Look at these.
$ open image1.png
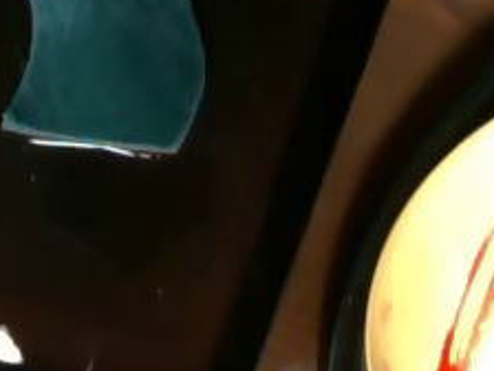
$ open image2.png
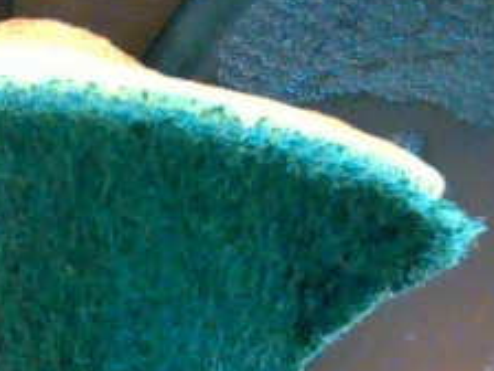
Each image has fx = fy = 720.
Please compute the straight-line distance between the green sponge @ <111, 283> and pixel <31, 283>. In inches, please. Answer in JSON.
{"estimate_in": 0.3}
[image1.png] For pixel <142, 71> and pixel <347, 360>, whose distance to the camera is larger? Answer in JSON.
{"estimate": "pixel <347, 360>"}
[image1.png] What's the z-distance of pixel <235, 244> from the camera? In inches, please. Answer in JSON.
{"estimate_in": 11.9}
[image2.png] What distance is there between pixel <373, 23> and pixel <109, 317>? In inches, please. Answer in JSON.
{"estimate_in": 6.5}
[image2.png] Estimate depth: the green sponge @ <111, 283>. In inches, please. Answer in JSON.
{"estimate_in": 2.5}
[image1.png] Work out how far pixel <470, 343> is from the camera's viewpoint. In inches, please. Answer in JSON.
{"estimate_in": 12.5}
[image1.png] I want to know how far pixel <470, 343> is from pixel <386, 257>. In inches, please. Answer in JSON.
{"estimate_in": 2.3}
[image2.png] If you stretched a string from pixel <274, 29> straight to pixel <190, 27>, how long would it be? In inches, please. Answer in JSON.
{"estimate_in": 0.9}
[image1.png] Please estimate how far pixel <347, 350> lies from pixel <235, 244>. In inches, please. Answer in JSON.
{"estimate_in": 2.5}
